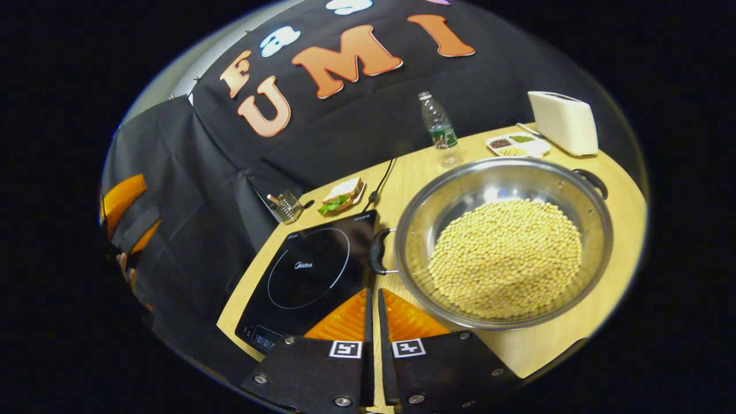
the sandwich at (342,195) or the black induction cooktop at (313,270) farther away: the sandwich
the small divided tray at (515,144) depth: 33.2 centimetres
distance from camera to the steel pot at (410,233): 23.4 centimetres
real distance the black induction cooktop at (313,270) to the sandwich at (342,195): 26.3 centimetres
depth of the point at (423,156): 57.3 centimetres
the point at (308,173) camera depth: 83.7 centimetres
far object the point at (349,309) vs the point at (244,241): the point at (244,241)
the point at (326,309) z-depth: 19.6 centimetres
